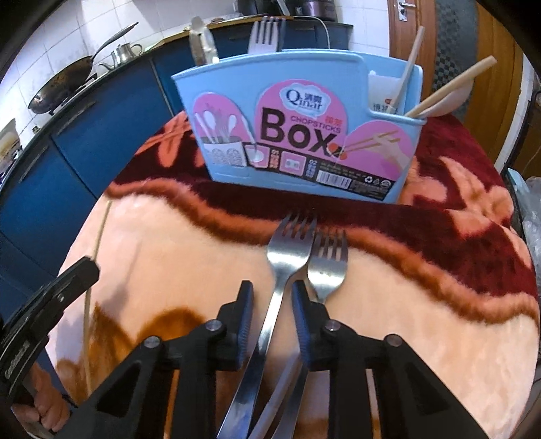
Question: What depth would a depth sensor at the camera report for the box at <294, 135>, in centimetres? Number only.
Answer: 13.0

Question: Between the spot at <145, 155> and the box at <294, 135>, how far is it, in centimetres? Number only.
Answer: 26.3

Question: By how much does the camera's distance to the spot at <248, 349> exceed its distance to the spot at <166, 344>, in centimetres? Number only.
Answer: 3.9

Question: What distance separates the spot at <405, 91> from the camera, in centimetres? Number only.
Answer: 11.0

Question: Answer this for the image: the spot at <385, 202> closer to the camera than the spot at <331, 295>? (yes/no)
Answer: No.

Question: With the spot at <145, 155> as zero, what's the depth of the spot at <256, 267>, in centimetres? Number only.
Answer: -13.2

